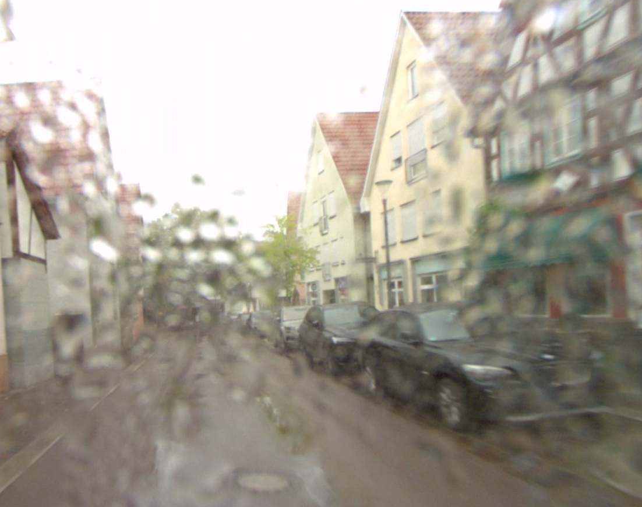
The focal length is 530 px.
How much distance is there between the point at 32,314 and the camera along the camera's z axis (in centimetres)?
1075

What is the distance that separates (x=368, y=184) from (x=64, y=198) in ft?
42.2

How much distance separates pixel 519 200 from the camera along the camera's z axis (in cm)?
1434

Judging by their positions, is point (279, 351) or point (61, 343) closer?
point (61, 343)

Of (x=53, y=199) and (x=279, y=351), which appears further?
(x=279, y=351)

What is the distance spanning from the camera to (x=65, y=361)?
45.6 ft

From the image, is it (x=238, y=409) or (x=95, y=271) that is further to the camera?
(x=95, y=271)

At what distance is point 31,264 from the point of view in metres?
10.9

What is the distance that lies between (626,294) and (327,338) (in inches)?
230

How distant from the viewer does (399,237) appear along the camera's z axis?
2219 cm

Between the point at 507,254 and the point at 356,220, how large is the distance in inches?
587

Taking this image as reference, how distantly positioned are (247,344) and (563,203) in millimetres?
14099

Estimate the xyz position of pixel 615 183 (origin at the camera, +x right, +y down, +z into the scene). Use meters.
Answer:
(5.53, -1.28, 12.37)

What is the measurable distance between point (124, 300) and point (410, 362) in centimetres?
1962

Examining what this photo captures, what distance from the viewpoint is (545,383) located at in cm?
631

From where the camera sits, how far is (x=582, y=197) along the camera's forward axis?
13.1m

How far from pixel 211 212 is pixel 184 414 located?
50.7 meters

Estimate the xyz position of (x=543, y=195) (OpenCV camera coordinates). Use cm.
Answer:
(487, -123, 1414)

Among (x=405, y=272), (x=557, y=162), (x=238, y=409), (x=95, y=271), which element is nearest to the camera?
(x=238, y=409)

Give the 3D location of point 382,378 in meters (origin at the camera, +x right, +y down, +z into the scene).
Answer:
(0.87, 1.97, 8.57)

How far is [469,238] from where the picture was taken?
18.2 m

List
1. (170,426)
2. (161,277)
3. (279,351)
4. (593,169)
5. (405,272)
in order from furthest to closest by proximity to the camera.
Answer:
(161,277) > (405,272) > (279,351) > (593,169) > (170,426)

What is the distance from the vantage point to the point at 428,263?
20.3 m
